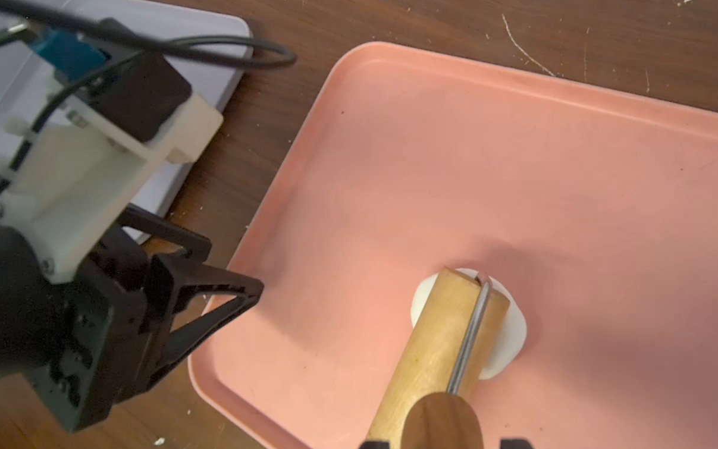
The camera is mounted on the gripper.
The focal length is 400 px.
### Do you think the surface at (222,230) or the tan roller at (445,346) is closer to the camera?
The tan roller at (445,346)

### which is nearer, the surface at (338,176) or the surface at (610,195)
The surface at (610,195)

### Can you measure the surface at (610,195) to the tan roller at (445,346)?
Around 0.142 m

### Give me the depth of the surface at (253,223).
Around 0.327 m

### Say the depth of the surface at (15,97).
Around 0.554 m

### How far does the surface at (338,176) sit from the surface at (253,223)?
Around 0.074 m

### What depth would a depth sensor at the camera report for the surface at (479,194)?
Around 0.266 m

